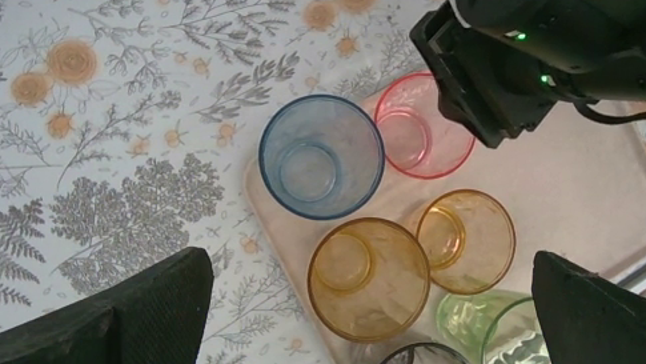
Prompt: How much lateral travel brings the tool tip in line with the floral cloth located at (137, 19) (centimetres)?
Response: 20.8 centimetres left

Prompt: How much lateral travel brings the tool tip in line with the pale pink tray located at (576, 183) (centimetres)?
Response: 21.0 centimetres right

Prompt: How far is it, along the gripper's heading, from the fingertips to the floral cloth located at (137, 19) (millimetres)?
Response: 332 millimetres

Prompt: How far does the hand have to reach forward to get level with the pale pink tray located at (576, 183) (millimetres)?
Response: 272 millimetres

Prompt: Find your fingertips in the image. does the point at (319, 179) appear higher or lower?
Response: higher

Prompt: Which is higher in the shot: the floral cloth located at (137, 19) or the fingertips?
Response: the floral cloth located at (137, 19)

